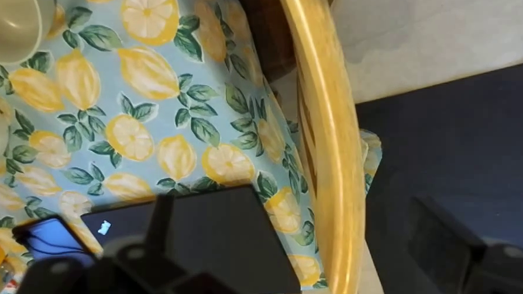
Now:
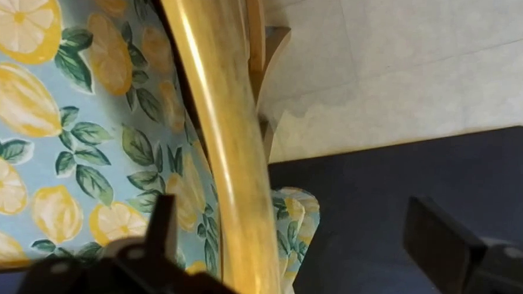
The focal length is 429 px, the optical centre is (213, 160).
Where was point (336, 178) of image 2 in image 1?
[395, 118]
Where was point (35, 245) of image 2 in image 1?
[159, 183]
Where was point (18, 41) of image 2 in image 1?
[146, 30]
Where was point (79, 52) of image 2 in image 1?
[192, 33]
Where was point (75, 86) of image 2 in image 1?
[189, 58]
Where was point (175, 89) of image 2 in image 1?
[253, 51]
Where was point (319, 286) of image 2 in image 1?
[384, 221]
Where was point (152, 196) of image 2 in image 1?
[249, 136]
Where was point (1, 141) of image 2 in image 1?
[133, 105]
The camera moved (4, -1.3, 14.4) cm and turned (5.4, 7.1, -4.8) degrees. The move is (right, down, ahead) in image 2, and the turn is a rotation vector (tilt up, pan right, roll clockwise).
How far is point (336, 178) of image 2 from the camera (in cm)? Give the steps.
In image 1: (395, 118)
Lens distortion: small
Without the rotation = (395, 118) rotated by (-5.4, -7.1, 4.8) degrees = (336, 172)
Parallax in y = 172 - 178 = -6 px, too small to triangulate
Estimated depth ~ 127.5 cm
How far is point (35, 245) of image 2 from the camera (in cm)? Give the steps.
In image 1: (159, 183)
Lens distortion: small
Without the rotation = (159, 183) rotated by (-5.4, -7.1, 4.8) degrees = (100, 218)
Parallax in x = 100 - 35 = 65 px
Pixels from centre = 100 - 213 = -113 px
Depth = (focal length * move right - pixels from centre * move ahead) / parallax = (429 * 4 - (-113) * 14.4) / 65 = (1716 - (-1627.2)) / 65 = 3343.2 / 65 = 51.4 cm
